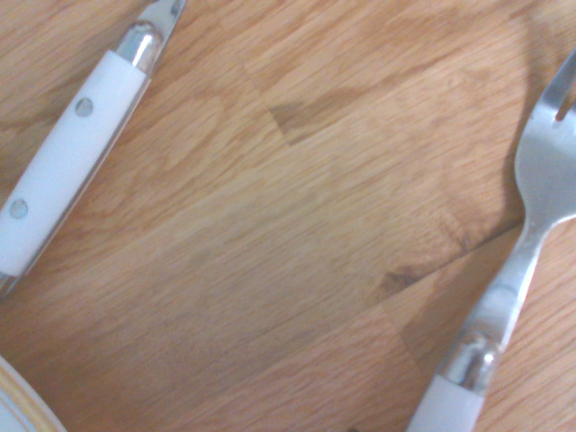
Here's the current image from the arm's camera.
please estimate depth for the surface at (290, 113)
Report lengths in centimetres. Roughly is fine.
I'd say 16 centimetres.
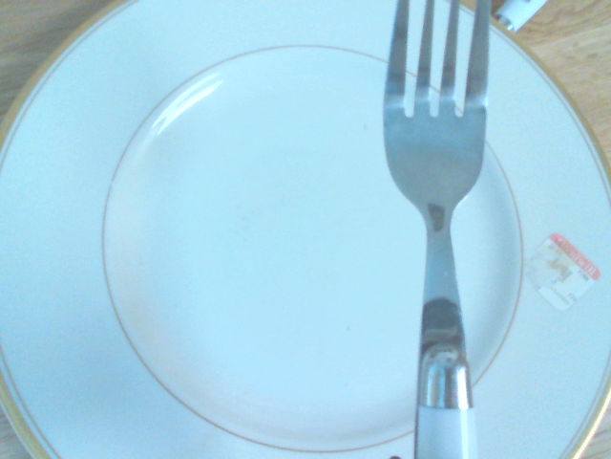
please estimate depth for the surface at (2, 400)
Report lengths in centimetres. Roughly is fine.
I'd say 19 centimetres.
